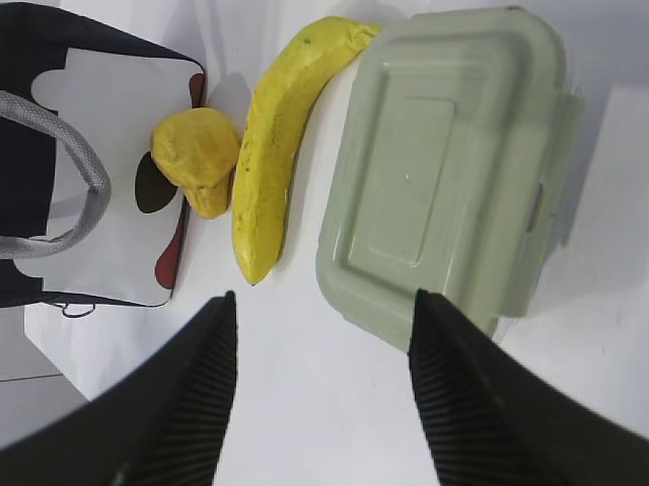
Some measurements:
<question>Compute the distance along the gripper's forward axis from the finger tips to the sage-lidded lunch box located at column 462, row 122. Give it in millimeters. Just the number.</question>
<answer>95</answer>
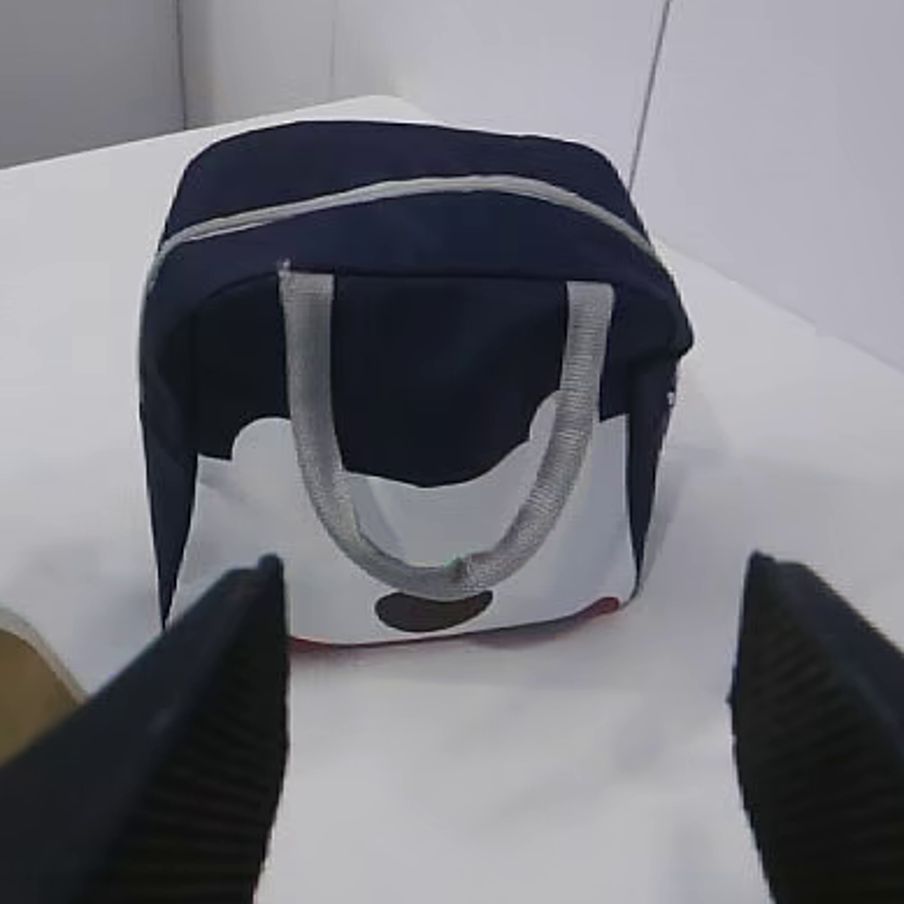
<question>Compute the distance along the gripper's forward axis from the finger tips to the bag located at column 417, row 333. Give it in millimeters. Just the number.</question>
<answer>313</answer>
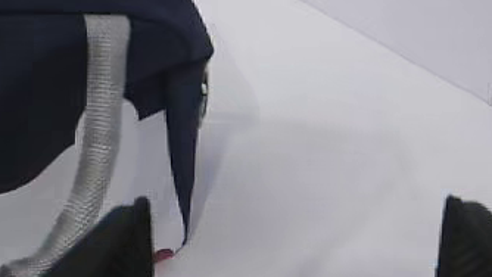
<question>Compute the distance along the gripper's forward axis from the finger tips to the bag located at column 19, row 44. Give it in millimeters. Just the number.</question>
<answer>200</answer>
